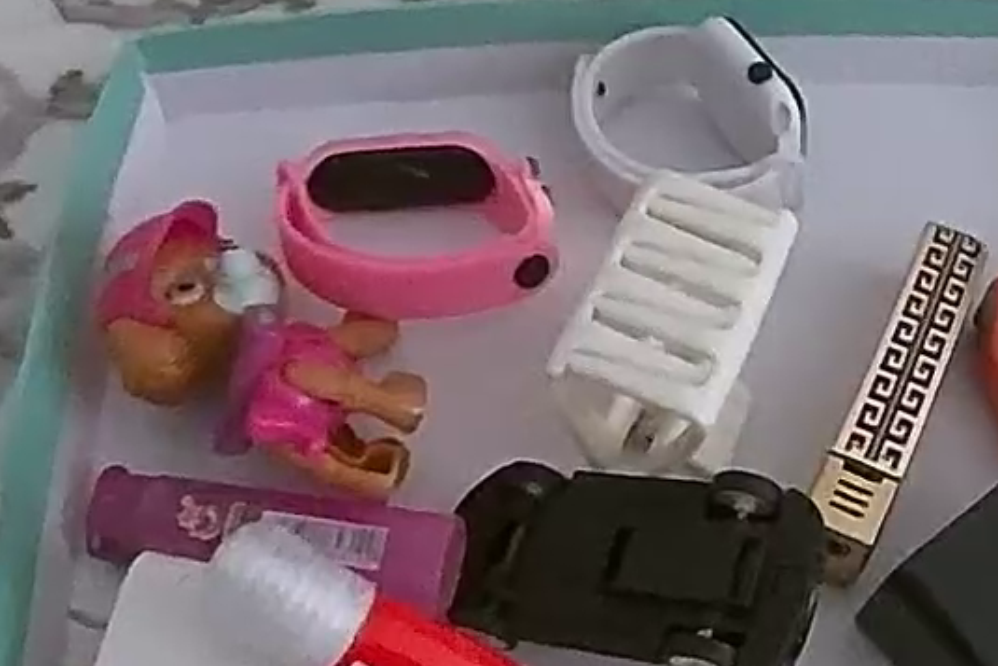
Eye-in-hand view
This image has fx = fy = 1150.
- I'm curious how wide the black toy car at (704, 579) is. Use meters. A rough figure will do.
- 0.03 m
